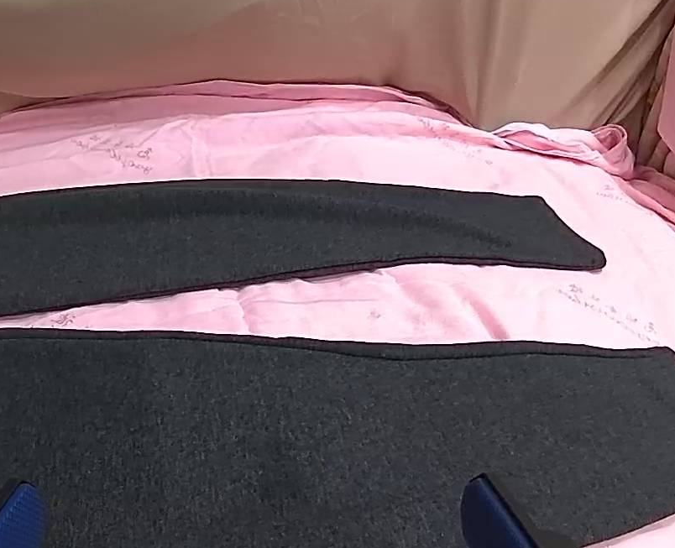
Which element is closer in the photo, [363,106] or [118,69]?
[118,69]

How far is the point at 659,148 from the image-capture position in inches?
22.00

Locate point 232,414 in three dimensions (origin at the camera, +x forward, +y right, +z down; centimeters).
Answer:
(21.9, -4.6, 6.1)

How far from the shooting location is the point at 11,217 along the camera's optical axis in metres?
0.329

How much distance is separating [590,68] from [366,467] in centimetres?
54.4

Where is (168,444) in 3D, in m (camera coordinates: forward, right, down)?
(0.202, -0.070, 0.071)

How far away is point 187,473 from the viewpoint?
7.54 inches

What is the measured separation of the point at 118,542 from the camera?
0.159m

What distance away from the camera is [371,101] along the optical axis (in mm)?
563

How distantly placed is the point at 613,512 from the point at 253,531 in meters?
0.163

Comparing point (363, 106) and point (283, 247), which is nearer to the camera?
point (283, 247)

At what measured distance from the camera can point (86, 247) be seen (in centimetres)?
30.9

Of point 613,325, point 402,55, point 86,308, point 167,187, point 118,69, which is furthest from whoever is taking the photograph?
point 402,55

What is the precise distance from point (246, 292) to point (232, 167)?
0.562ft

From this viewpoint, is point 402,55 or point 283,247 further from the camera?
point 402,55

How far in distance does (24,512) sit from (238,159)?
39.2 centimetres

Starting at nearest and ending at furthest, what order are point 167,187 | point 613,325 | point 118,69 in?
point 613,325 → point 167,187 → point 118,69

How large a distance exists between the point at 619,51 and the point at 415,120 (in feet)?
0.925

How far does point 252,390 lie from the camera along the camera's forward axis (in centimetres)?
23.1

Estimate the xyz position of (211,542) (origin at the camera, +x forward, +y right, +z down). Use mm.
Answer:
(166, -44, 97)

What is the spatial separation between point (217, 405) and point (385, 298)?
0.135 meters

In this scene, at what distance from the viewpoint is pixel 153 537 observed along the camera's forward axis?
6.47 inches

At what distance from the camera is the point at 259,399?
22.6 cm
